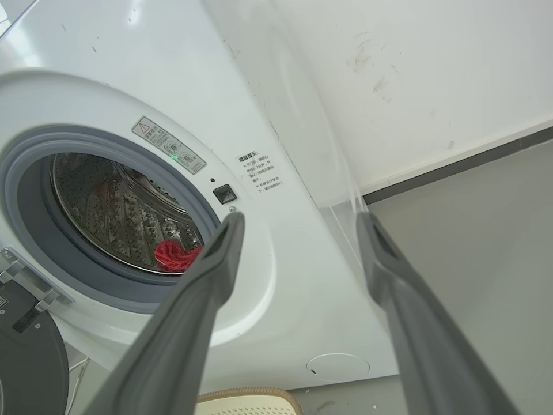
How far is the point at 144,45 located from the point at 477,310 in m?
0.70

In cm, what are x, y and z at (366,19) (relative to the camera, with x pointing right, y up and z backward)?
(22.6, 47.7, -69.5)

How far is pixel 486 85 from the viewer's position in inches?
28.51

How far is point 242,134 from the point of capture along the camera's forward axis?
287mm

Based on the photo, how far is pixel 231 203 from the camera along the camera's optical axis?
362 millimetres

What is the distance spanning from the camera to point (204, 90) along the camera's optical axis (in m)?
0.27

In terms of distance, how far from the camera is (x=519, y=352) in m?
0.46

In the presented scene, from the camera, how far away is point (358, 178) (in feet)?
3.15

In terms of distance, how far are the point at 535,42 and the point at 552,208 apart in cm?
42.1

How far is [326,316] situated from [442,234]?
485 mm

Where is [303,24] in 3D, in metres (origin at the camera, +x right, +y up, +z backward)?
(0.069, 0.476, -0.724)

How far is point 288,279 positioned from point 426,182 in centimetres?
73.7

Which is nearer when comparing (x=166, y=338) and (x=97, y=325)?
(x=166, y=338)

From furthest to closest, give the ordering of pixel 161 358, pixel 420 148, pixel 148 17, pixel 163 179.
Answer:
pixel 420 148
pixel 163 179
pixel 148 17
pixel 161 358

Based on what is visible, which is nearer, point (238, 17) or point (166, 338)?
point (166, 338)

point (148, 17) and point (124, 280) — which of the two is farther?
point (124, 280)

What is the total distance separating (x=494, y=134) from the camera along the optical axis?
792 millimetres

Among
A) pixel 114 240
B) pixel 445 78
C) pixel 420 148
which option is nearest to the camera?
pixel 114 240

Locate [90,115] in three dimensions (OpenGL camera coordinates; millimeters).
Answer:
(-205, 101, -321)

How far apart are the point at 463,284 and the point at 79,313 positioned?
0.80m

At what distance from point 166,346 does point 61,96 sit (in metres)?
0.35

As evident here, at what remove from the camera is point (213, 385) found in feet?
2.03

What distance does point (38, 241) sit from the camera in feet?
1.54
